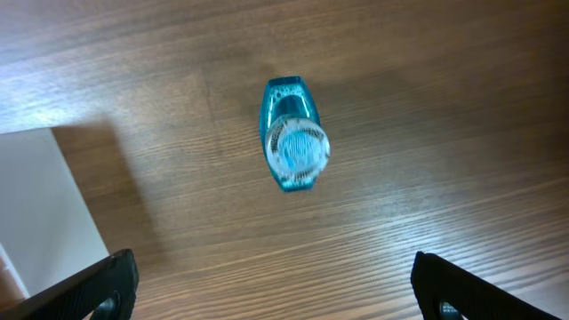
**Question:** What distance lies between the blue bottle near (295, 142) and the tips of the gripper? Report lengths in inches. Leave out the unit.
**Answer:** 2.5

